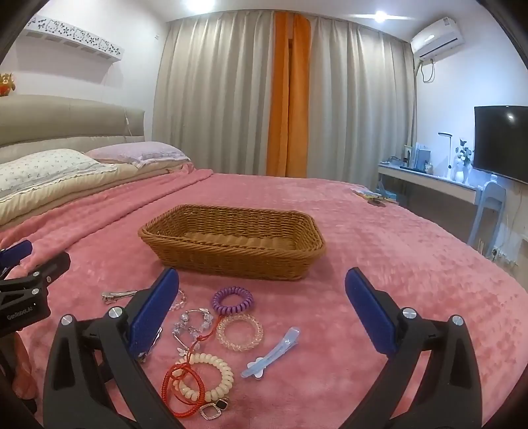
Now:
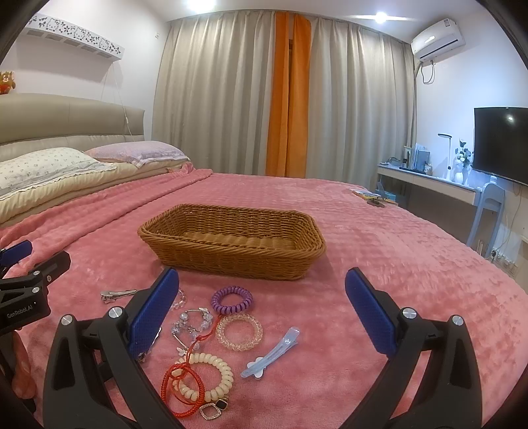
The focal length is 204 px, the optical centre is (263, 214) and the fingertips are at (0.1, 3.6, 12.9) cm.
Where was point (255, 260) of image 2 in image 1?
[255, 261]
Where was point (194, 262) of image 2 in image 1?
[195, 262]
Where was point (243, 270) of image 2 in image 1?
[244, 271]
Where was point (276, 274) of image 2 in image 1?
[276, 274]
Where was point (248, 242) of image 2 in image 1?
[249, 243]
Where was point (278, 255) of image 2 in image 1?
[278, 255]
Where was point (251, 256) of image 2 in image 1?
[251, 257]
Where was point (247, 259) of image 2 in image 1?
[247, 260]
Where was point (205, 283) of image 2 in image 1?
[205, 284]
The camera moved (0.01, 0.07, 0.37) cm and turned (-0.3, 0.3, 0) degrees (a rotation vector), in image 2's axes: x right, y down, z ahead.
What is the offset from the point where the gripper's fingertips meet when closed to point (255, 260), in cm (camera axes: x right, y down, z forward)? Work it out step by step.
Same point in image 1: (255, 261)
Lens distortion: small
Without the rotation = (255, 261) rotated by (0.3, -0.3, 0) degrees = (254, 260)
Parallax in x = 254 - 255 = -1 px, too small to triangulate
Depth by eye ≈ 26.9 cm
Right of the camera = (x - centre x) * depth / focal length = (255 - 263) * 26.9 / 204 = -1.1 cm
Down from the camera = (y - centre y) * depth / focal length = (260 - 214) * 26.9 / 204 = 6.1 cm
Offset = (right, down, depth) - fingertips = (-1.1, 6.1, 26.9) - (0.1, 3.6, 12.9) = (-1.2, 2.5, 14.0) cm
Is that point where the fingertips would close? no
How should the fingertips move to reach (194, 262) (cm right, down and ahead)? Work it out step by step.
Same point in image 1: (195, 262)
Lens distortion: small
Without the rotation = (195, 262) rotated by (0.3, -0.3, 0) degrees = (194, 261)
Parallax in y = 261 - 262 = -1 px, too small to triangulate
Depth by eye ≈ 28.6 cm
Right of the camera ≈ -10.2 cm
Down from the camera ≈ 7.1 cm
Offset = (right, down, depth) - fingertips = (-10.2, 7.1, 28.6) - (0.1, 3.6, 12.9) = (-10.3, 3.5, 15.7) cm
Is that point where the fingertips would close? no
